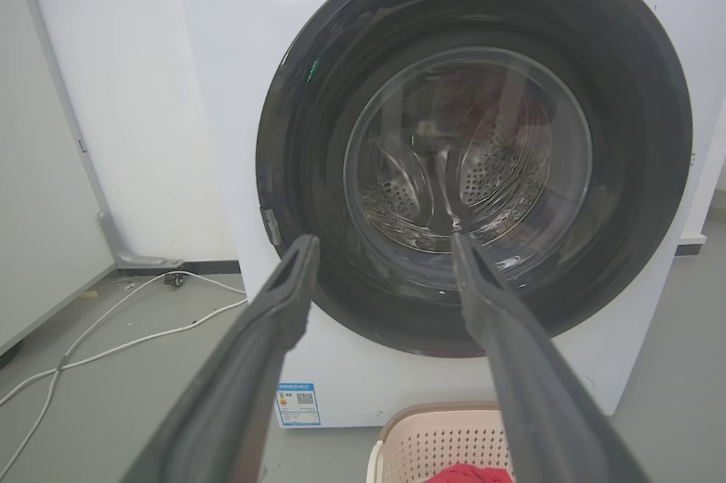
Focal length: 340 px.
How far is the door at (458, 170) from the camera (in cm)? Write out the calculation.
Physical span ≈ 48.5 cm
Edges: (256, 170), (688, 170)
Span in the image = 688 - 256 = 432 px
Distance = focal length * physical span / span in the image = 340 * 48.5 / 432 = 38.2 cm
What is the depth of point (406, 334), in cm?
47.7
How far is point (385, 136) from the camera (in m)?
0.43
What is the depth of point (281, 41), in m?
0.36
